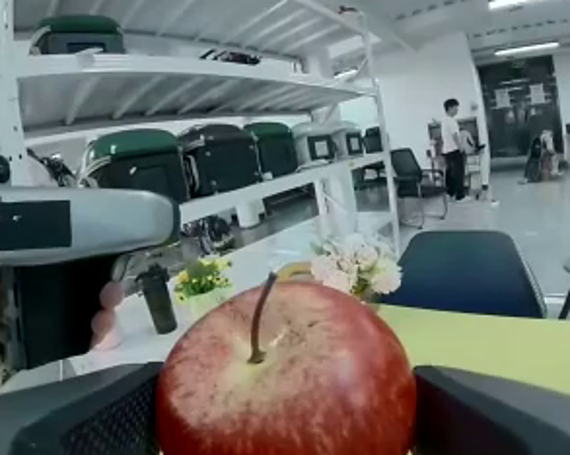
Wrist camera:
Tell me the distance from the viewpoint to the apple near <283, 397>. Approx. 0.063m
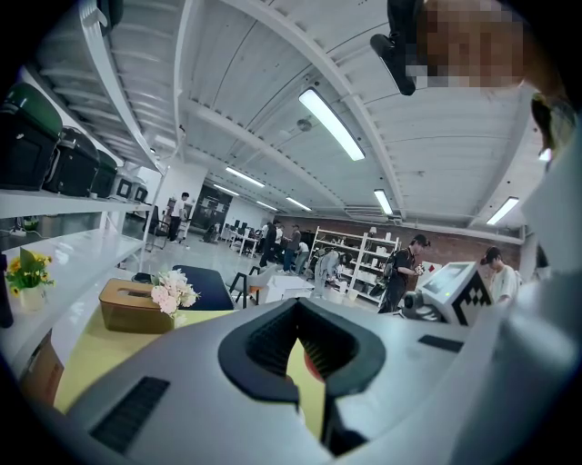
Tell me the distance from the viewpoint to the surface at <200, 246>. Approx. 4.176m
